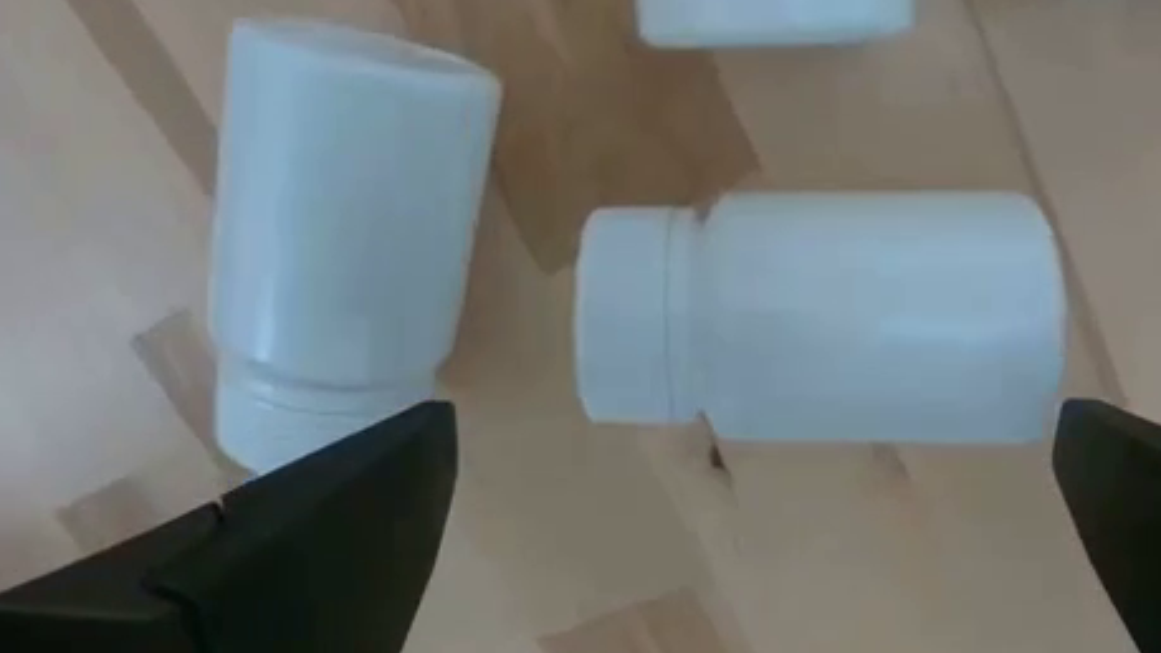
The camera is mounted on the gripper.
Does moving the bottle near (810, 315) to the image centre require increasing its x-coordinate?
(a) no (b) yes
Answer: (a)
Would making a life-size cutout of the cap near (636, 385) as large as the bottle near (810, 315) really is require scaling it down?
(a) yes (b) no
Answer: (b)
Suppose a gap were cut just big enough for the bottle near (810, 315) to drop through. Could the cap near (636, 385) be dropped through it?
(a) yes (b) no
Answer: (a)
